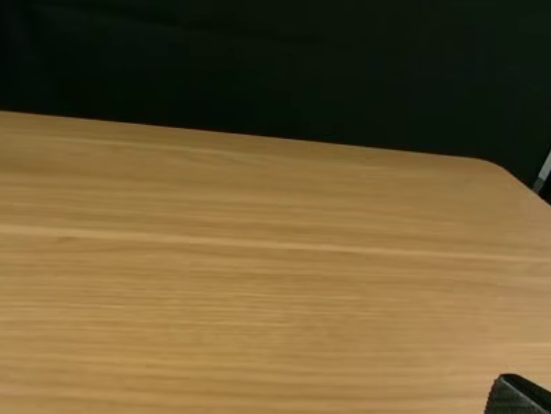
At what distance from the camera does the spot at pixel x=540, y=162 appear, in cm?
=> Around 82 cm.
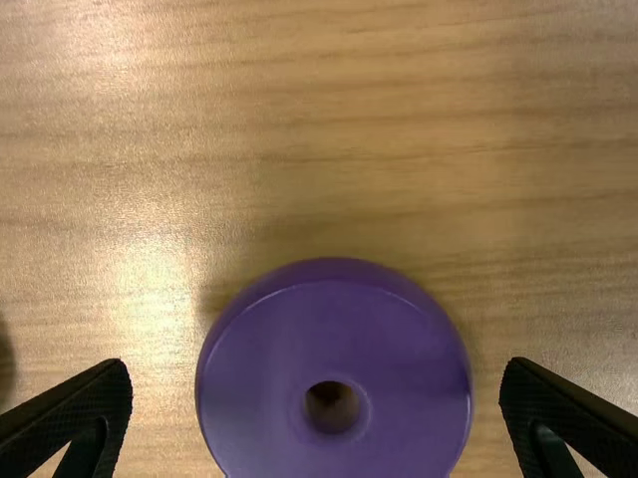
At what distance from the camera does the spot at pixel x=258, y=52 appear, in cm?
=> Around 11 cm.
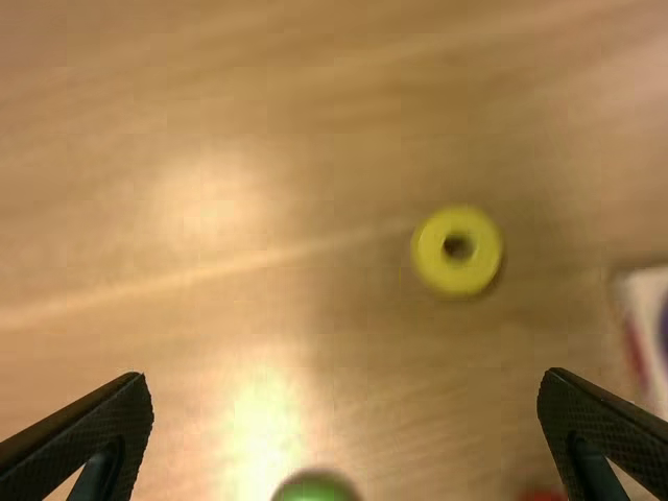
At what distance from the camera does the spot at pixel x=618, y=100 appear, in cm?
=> Around 25 cm.
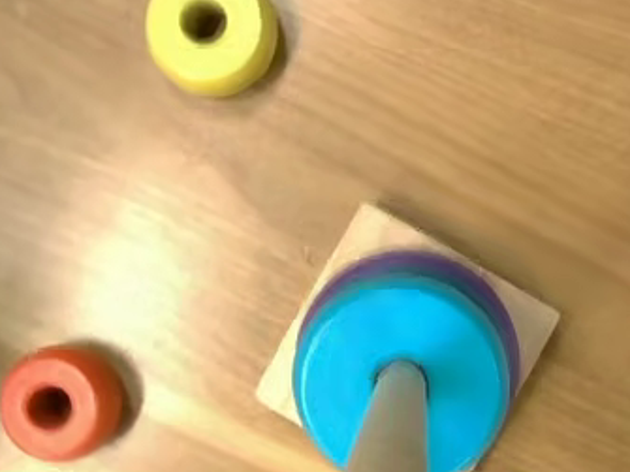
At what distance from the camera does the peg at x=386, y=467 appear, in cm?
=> Around 11 cm.
